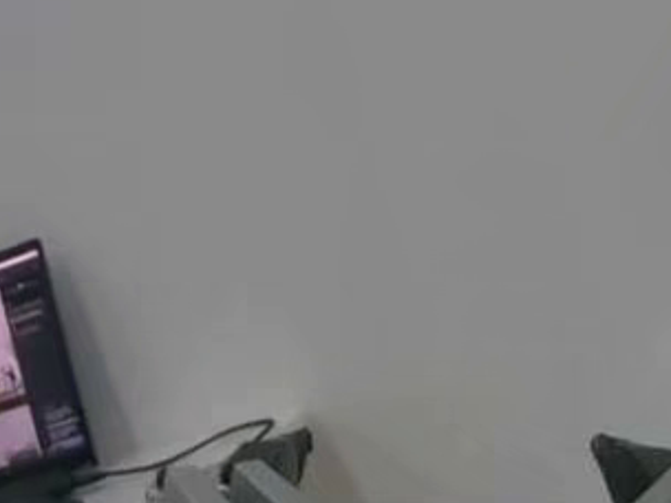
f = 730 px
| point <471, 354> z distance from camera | 0.691 m |
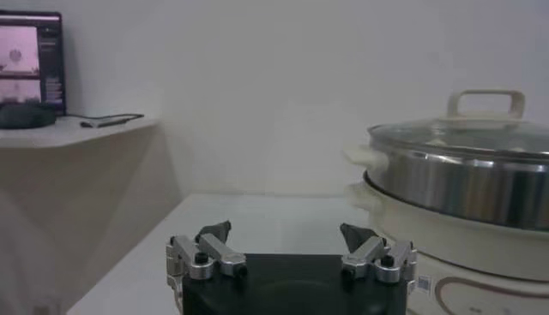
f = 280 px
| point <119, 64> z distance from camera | 0.732 m |
